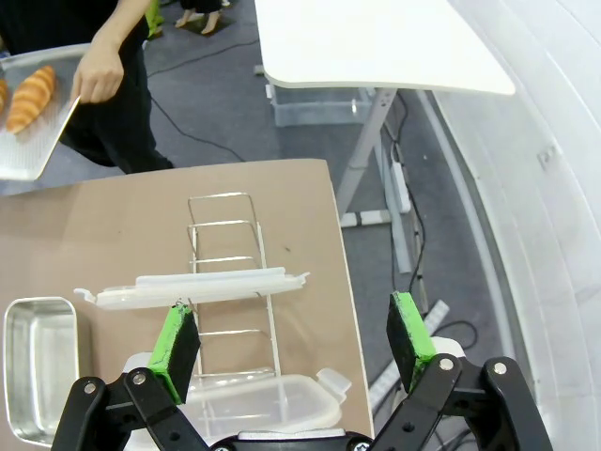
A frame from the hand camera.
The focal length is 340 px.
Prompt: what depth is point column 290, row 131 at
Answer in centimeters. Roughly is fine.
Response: Roughly 164 cm from the viewpoint.

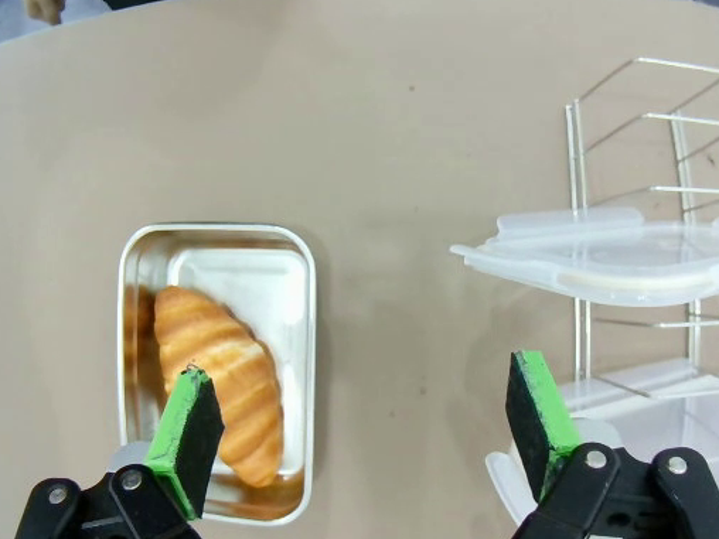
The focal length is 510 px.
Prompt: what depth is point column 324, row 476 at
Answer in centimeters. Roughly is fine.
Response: Roughly 35 cm from the viewpoint.

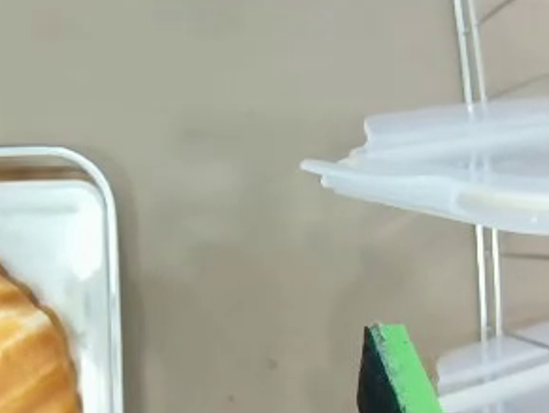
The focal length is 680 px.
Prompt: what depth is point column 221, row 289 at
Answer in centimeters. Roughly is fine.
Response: Roughly 33 cm from the viewpoint.

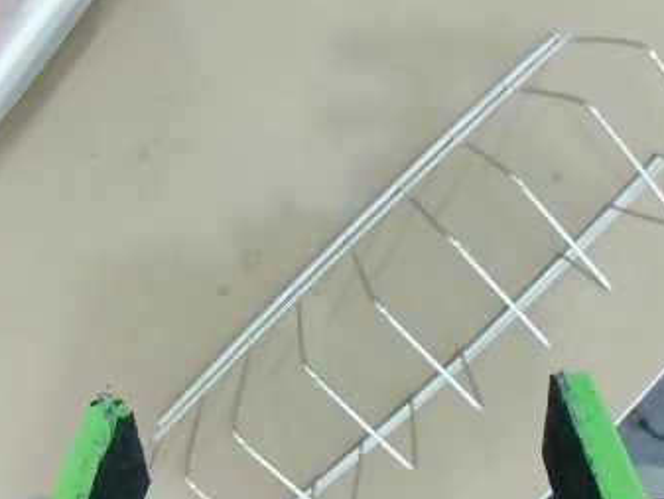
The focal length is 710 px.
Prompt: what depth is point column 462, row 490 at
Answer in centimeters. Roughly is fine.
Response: Roughly 40 cm from the viewpoint.

